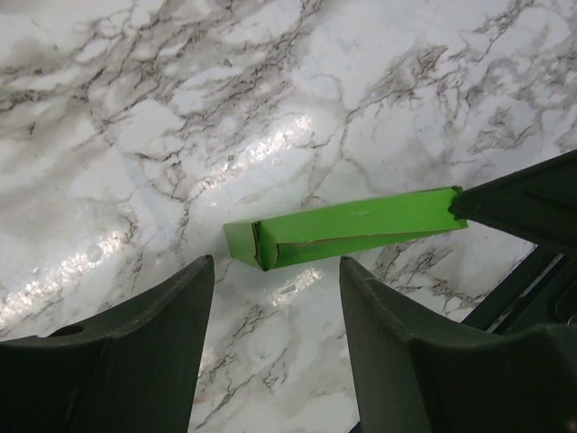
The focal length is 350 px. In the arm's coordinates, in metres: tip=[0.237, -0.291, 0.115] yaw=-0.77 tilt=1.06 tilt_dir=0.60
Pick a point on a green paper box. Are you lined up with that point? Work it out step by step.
Green paper box: pixel (267, 244)
Where the gripper would land if it went straight down: (263, 266)
Error right in the picture ≈ 0.000 m
Error up in the picture ≈ 0.010 m
Picture right, in the arm's axes = (cos(yaw), sin(yaw)) = (cos(-0.77), sin(-0.77)) = (0.718, -0.696)
Picture up, in the arm's axes = (-sin(yaw), cos(yaw)) = (0.696, 0.718)
Move = error right · picture right + error up · picture up = 0.000 · (0.718, -0.696) + 0.010 · (0.696, 0.718) = (0.007, 0.007) m
Goal = tip + move = (0.237, -0.291) + (0.007, 0.007) = (0.244, -0.284) m
Distance to move = √(0.007² + 0.007²) = 0.010 m
Lined up (within 0.02 m)? 0.010 < 0.02, so yes
